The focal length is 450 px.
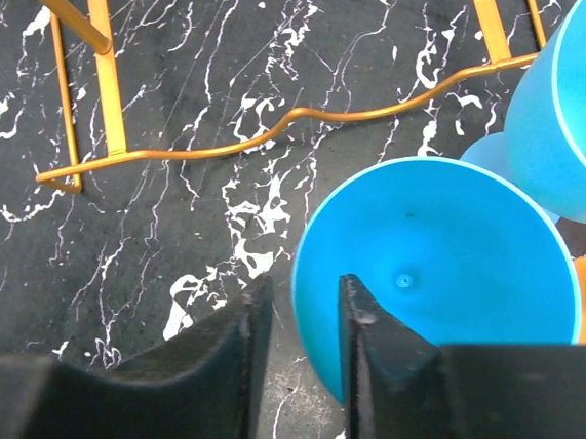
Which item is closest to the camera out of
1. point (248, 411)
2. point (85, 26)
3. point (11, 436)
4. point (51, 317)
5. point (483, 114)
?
point (11, 436)

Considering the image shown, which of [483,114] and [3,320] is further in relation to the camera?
[3,320]

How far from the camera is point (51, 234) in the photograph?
327 mm

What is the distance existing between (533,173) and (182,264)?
229 mm

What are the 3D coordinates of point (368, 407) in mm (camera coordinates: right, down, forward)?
(11, 28, 65)

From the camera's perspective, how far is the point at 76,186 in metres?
0.324

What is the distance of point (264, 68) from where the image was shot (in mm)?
319

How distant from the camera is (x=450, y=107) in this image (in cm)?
29.7

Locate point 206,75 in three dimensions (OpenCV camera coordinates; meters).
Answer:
(-0.061, -0.103, 0.325)

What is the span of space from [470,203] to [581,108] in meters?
0.090

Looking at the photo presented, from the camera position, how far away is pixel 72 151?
1.081ft

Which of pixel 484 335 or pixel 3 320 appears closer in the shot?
pixel 484 335

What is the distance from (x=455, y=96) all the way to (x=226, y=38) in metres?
0.167

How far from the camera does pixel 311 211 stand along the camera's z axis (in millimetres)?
302

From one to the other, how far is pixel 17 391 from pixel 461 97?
310 millimetres

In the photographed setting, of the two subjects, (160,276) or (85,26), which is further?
(160,276)

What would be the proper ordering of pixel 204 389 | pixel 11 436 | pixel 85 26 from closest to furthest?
1. pixel 11 436
2. pixel 204 389
3. pixel 85 26

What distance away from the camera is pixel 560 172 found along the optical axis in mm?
139

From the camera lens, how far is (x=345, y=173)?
11.87 inches

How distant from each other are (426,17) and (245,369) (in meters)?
0.290

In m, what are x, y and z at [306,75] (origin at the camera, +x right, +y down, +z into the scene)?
(0.010, -0.101, 0.314)

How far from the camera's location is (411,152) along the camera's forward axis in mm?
298

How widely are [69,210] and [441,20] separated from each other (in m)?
0.295
